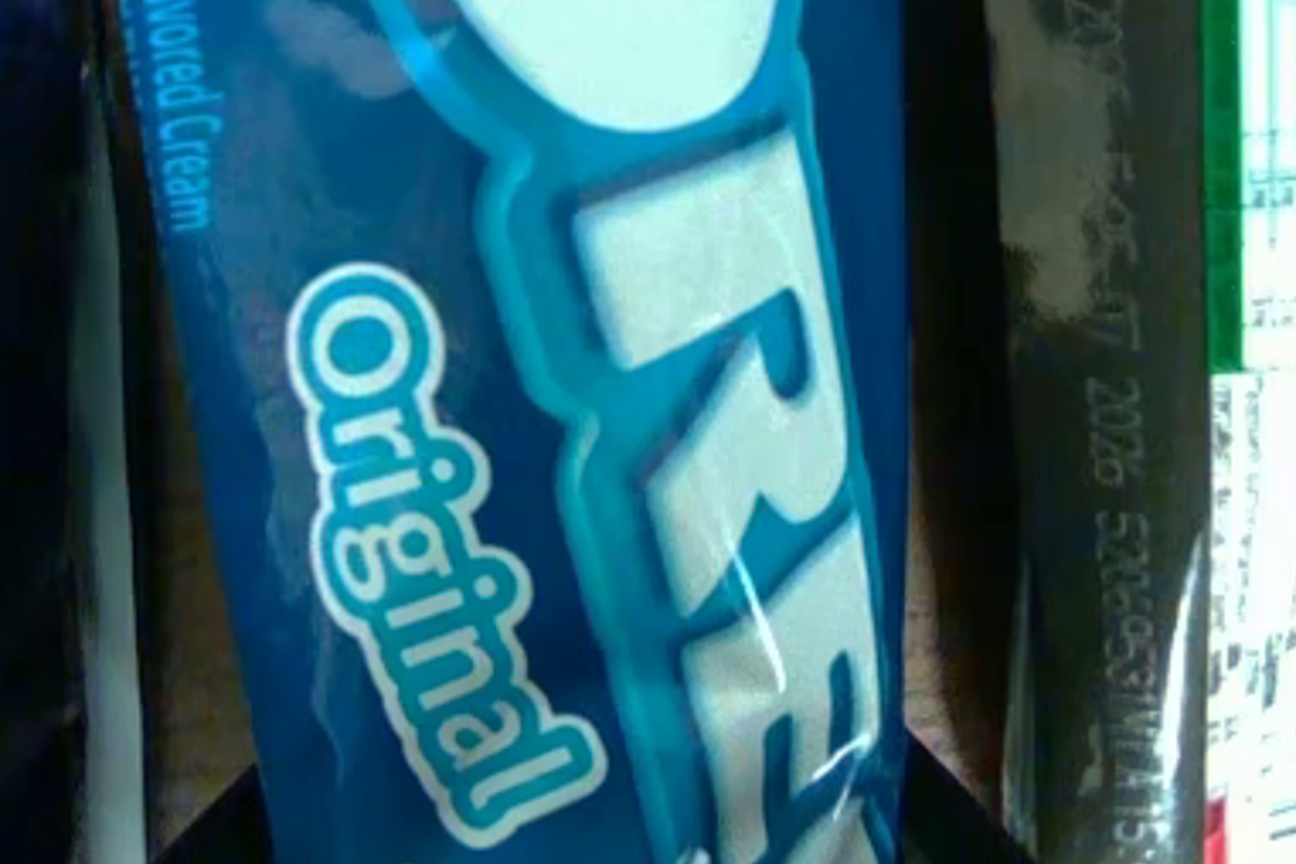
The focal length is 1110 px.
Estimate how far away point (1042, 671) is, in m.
0.094
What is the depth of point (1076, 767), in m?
0.092
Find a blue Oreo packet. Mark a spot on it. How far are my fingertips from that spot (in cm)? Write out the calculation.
Where the fingertips would meet: pixel (575, 782), depth ≈ 9.5 cm
Blue Oreo packet: pixel (515, 1), depth ≈ 5.1 cm
Forward = object depth − fingertip depth = 5.1 − 9.5 = -4.4 cm
Right of the fingertips ≈ -0.2 cm
Down from the fingertips ≈ -5.2 cm
Straight-line distance = √(forward² + right² + down²) = √((-4.4)² + (-0.2)² + (-5.2)²) = 6.8 cm
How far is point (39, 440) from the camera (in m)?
0.070
